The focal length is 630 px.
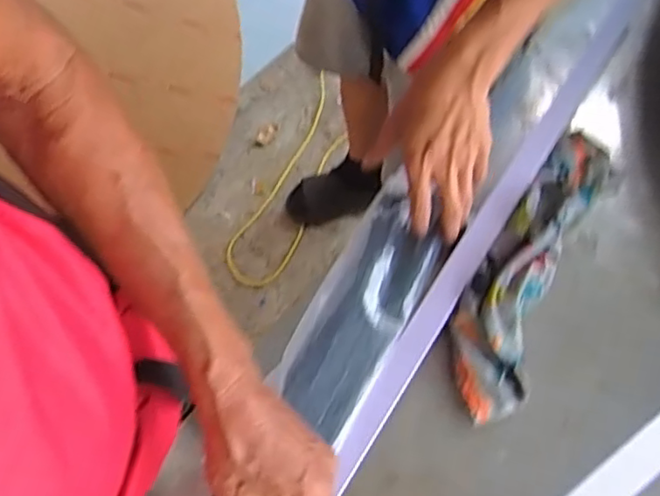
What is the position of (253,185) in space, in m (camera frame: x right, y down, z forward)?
(-0.190, -0.156, 1.553)

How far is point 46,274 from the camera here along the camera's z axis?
1.083 feet

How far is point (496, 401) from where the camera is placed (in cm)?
54.0

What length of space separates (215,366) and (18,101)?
0.189 metres

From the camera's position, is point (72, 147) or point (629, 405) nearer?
point (72, 147)

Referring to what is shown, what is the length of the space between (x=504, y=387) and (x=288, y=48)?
135.6 cm

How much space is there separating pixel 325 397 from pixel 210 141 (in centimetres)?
104.3

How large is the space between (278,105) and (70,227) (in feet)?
4.443

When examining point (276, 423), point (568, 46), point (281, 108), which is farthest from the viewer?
point (281, 108)

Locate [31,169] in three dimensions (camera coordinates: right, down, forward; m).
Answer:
(-0.178, -0.047, 0.376)

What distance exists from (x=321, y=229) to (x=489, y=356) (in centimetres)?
97.8

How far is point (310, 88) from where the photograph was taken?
1.686 meters

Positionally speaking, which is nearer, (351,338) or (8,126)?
(8,126)

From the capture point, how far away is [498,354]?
55.0cm

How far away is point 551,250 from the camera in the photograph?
57.2cm

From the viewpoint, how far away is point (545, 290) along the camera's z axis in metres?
0.576

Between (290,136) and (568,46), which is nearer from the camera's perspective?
(568,46)

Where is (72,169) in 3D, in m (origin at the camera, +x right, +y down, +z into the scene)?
(-0.149, -0.045, 0.362)

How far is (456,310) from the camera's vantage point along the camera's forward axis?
571 mm

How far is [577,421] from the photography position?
55.7 cm

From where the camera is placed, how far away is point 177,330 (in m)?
0.378

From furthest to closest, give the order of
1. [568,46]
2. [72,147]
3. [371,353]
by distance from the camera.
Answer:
[568,46] → [371,353] → [72,147]

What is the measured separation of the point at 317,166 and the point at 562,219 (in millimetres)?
1057
